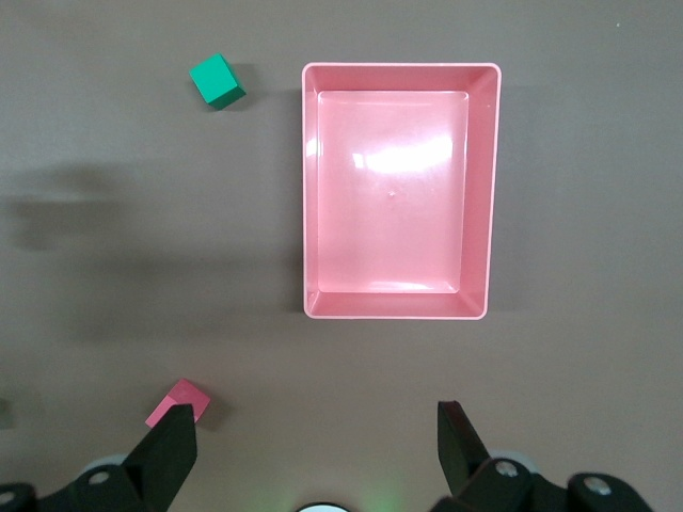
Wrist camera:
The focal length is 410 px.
what's the gap in depth from the spot at (384, 105) to the spot at (543, 458)
[cm]
9.0
Which is nearer to us in this shot, the spot at (576, 485) or the spot at (655, 422)?
spot at (576, 485)
At what distance from the camera does the spot at (637, 221) appear? [cm]
61.1
What's the depth of the spot at (410, 286) in this frame? [cm]
63.8
Determine the distance from the spot at (588, 454) to the spot at (655, 422). [cm]
11.8
